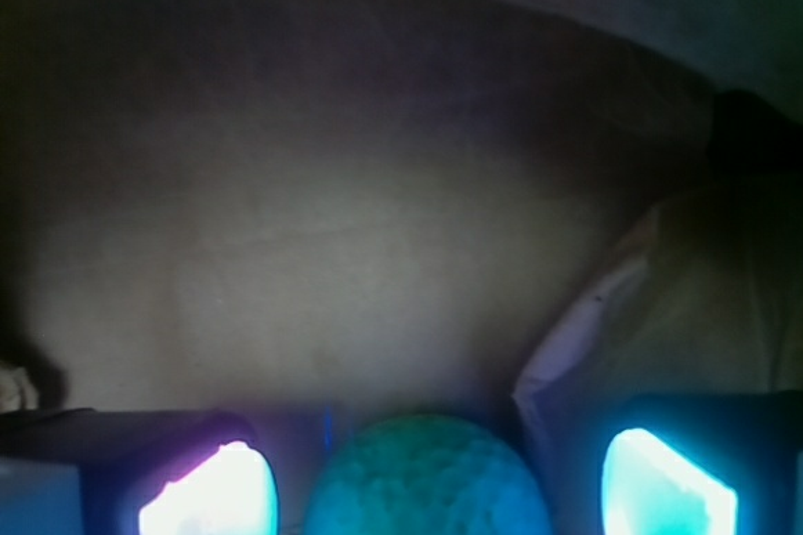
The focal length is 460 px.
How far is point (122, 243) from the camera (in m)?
0.088
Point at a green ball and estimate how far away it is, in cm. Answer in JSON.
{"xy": [429, 512], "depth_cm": 5.9}
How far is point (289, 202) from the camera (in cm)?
8.8
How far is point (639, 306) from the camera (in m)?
0.083
